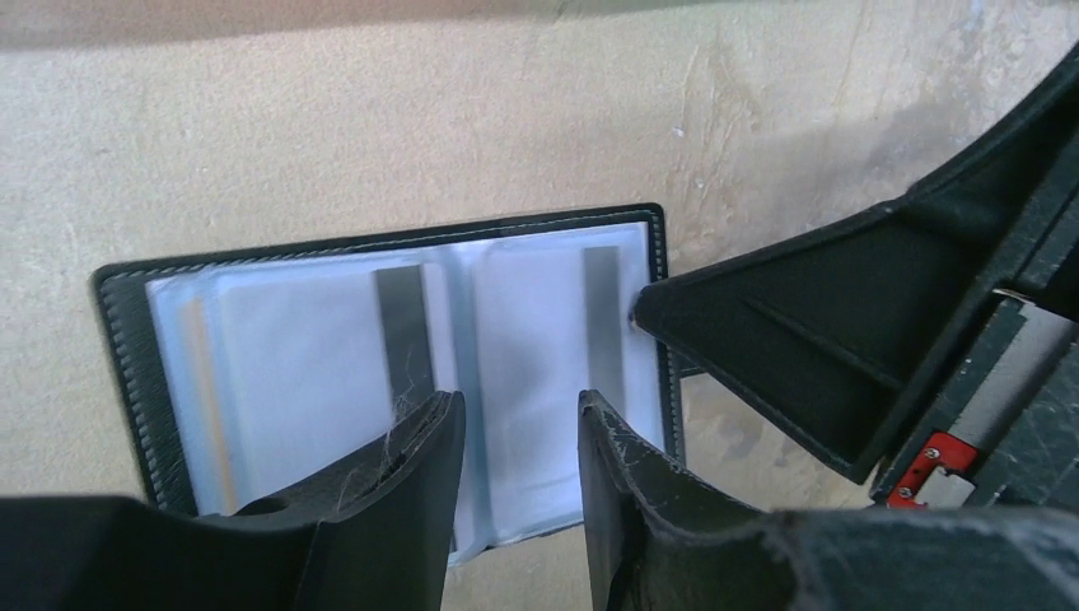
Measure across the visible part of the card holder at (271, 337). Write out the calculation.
True size ~ 16.0 cm
Edges: (133, 430), (674, 367)
Size in pixels = sqrt((674 - 133)**2 + (430 - 367)**2) = 545 px
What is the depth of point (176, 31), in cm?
12.9
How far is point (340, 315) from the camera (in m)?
0.150
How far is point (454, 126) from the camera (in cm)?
15.6
